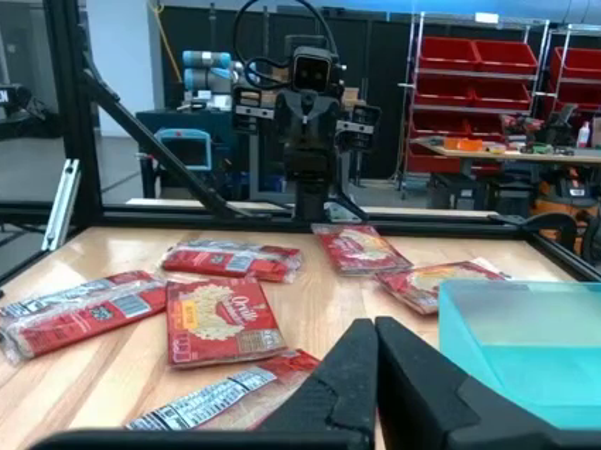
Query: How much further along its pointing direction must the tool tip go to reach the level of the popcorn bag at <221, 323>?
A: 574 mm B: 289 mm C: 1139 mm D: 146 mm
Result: B: 289 mm
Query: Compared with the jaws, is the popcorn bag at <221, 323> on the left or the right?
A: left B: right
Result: A: left
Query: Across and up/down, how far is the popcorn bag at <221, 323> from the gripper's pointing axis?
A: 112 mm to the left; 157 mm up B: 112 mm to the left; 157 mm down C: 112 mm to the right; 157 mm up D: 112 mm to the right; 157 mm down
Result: B: 112 mm to the left; 157 mm down
